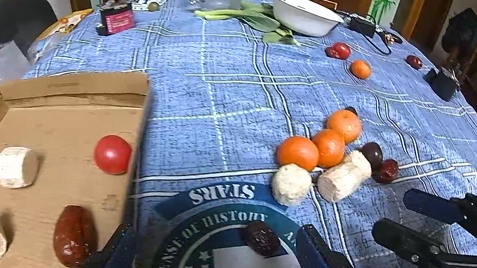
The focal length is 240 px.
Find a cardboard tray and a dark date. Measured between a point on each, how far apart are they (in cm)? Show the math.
Cardboard tray: at (70, 83), depth ≈ 21.0 cm
Dark date: at (261, 238), depth ≈ 14.9 cm
Offset in the image plane ≈ 22.0 cm
Depth offset = 21.0 - 14.9 = 6.1 cm
Total distance = sqrt(offset in the image plane^2 + depth offset^2) = sqrt(22.0^2 + 6.1^2) = 22.8 cm
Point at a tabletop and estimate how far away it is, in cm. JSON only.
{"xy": [217, 92], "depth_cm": 23.6}
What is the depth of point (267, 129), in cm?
22.8
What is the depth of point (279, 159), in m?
0.193
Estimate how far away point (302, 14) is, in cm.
33.8
